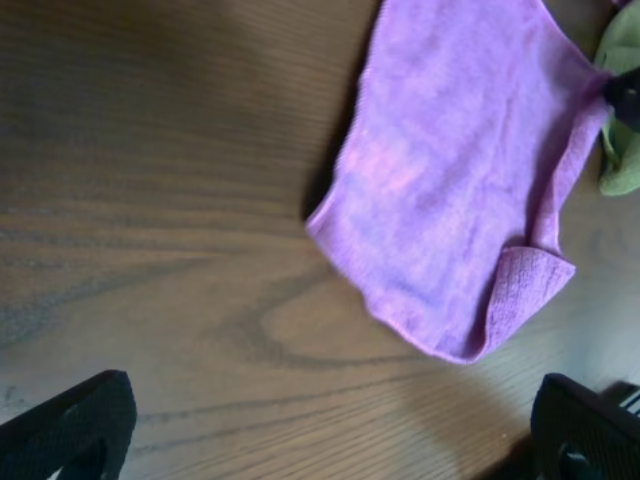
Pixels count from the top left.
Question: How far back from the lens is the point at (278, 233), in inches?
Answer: 9.3

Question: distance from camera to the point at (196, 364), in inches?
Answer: 8.4

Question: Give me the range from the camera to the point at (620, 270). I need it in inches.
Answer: 21.6

